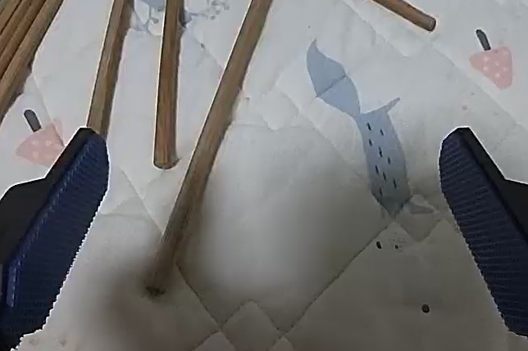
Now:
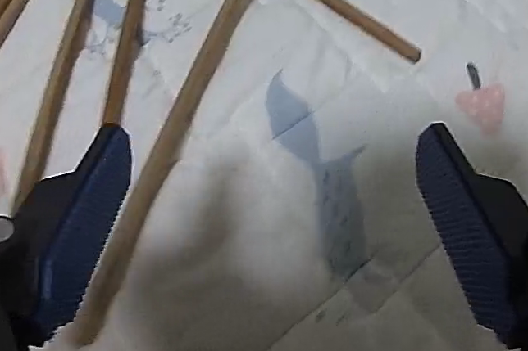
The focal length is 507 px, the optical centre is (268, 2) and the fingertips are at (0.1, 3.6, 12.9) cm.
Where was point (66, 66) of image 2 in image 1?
[116, 44]
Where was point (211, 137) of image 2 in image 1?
[261, 99]
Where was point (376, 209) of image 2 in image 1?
[414, 150]
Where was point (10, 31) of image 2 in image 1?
[54, 17]
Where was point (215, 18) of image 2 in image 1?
out of view
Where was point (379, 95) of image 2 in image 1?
[403, 58]
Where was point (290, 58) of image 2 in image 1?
[322, 30]
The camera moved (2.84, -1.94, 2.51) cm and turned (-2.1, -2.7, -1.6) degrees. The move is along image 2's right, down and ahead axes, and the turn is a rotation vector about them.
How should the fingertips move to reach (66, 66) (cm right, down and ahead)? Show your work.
Same point in image 1: (116, 44)
Lens distortion: too large to triangulate
Depth: about 21.7 cm
Right of the camera: about -9.2 cm
Down from the camera: about 2.9 cm
Offset = (right, down, depth) - fingertips = (-9.2, 2.9, 21.7) - (0.1, 3.6, 12.9) = (-9.3, -0.7, 8.8) cm
Between the fingers? no
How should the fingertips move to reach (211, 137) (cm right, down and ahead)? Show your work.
Same point in image 1: (261, 99)
Lens distortion: small
Corrected for the turn = (261, 99) rotated by (2.1, 2.7, 1.6) degrees = (282, 80)
Disparity in x = 282 - 211 = 71 px
Pixels from centre = 282 - 268 = 14 px
Depth = (focal length * move right - pixels from centre * move ahead) / disparity = (507 * 2.84 - 14 * 2.51) / 71 = (1439.88 - 35.14) / 71 = 1404.74 / 71 = 19.8 cm
Right of the camera: about -2.3 cm
Down from the camera: about 5.4 cm
Offset = (right, down, depth) - fingertips = (-2.3, 5.4, 19.8) - (0.1, 3.6, 12.9) = (-2.4, 1.8, 6.9) cm
Between the fingers? no
